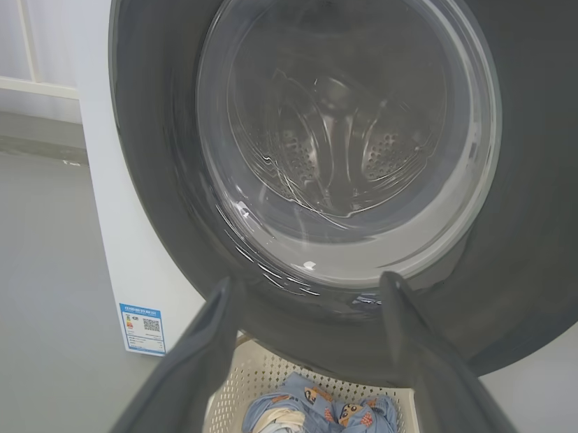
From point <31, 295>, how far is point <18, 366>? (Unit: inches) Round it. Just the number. 8
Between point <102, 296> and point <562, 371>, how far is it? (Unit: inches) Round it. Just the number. 42
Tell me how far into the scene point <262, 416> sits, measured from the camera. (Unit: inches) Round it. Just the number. 19
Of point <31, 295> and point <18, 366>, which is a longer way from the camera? point <31, 295>
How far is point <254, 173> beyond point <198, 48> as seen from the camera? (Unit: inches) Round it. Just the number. 3
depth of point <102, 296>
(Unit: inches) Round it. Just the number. 30
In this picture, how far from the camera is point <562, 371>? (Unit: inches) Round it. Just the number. 27
